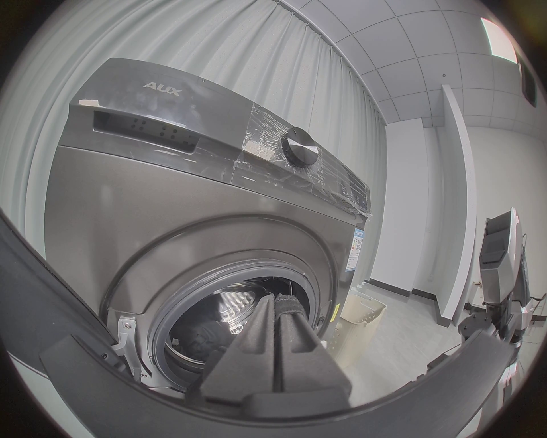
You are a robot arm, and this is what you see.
Between the spot at pixel (352, 93) and the spot at pixel (379, 104), the one that comes first in depth is the spot at pixel (352, 93).
Between the spot at pixel (389, 184) and the spot at pixel (283, 168), the one that comes first in depth is the spot at pixel (283, 168).
Between the spot at pixel (277, 136) and the spot at pixel (333, 193), the one that comes first in depth is the spot at pixel (277, 136).
Measured point to point, the spot at pixel (277, 136) and the spot at pixel (283, 168) are 5 cm apart.
The camera is separated from the spot at pixel (153, 145) by 11 cm.
A string stretched from the spot at pixel (379, 104) to the spot at pixel (333, 193) would measure 296 cm.
